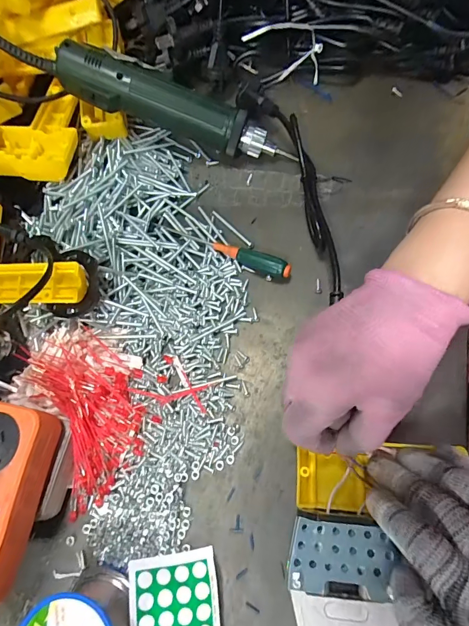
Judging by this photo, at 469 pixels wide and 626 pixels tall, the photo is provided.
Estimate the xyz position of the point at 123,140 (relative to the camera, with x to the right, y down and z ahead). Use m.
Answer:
(-0.125, -0.190, 0.416)

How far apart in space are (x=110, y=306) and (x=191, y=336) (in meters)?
0.078

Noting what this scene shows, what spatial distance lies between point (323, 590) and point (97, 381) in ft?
0.727

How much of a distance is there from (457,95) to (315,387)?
0.371m

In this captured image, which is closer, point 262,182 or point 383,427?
point 383,427

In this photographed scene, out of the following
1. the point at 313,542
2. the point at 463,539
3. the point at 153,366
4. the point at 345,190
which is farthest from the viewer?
the point at 345,190

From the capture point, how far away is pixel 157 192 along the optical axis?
0.383 meters

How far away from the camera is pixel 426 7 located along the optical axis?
1.306ft

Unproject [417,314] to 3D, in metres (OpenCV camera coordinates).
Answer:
(0.100, 0.002, 0.203)

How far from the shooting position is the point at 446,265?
21.8 cm

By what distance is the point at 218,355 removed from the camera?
31.8cm

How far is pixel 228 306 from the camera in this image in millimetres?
332

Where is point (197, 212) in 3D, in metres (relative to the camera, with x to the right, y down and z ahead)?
(-0.038, -0.100, 0.376)

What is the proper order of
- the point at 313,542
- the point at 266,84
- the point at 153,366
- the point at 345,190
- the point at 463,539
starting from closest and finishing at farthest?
1. the point at 463,539
2. the point at 313,542
3. the point at 153,366
4. the point at 345,190
5. the point at 266,84

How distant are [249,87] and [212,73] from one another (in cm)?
5.0

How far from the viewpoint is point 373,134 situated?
1.333ft

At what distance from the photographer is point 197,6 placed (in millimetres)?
417

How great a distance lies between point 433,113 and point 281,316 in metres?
0.271

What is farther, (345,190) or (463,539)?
(345,190)

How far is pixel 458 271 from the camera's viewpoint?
0.712ft

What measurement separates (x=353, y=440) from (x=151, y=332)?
19.0cm

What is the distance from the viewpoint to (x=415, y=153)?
1.245 feet
